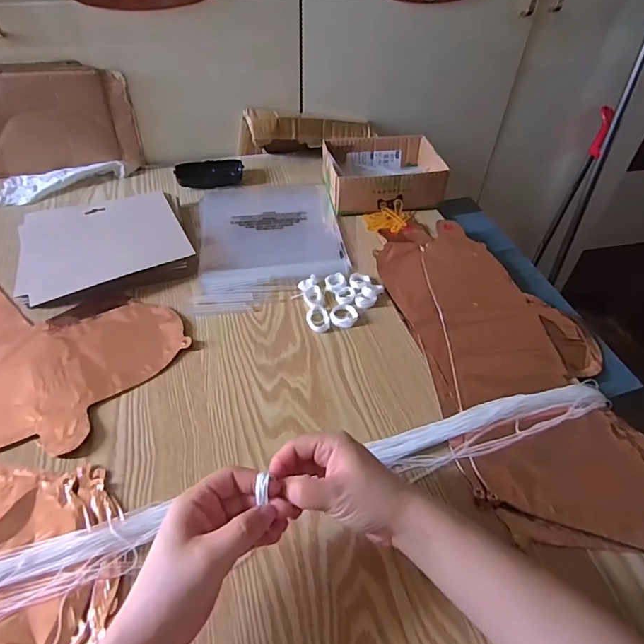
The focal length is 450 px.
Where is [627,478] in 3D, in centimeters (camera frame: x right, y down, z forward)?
(30.1, 14.7, 46.6)

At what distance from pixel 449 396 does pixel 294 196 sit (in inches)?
16.78

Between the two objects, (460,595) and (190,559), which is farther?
(460,595)

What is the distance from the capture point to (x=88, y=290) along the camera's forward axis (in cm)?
58.0

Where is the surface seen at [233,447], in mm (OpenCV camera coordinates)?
(-84, 115, 469)

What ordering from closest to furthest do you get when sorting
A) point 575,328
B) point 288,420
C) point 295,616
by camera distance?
point 295,616 → point 288,420 → point 575,328

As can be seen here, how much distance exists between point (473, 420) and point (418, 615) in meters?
0.172

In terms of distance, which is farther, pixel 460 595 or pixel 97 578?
pixel 97 578

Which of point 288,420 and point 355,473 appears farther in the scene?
point 288,420

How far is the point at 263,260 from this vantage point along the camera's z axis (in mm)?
644

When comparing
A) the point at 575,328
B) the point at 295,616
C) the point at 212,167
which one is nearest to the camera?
the point at 295,616

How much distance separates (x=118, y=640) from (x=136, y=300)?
0.375 metres

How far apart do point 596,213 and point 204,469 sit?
4.686 feet

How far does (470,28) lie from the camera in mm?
777

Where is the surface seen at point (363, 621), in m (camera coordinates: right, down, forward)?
(0.034, 0.221, 0.387)

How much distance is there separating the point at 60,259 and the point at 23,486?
283 mm

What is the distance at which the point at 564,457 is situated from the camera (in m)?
0.471

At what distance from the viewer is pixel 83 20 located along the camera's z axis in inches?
23.32

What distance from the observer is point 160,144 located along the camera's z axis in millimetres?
772

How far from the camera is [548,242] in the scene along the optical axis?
1.286 m

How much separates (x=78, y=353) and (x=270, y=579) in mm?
314

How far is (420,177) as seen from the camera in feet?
2.225

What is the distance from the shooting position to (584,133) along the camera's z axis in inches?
42.31
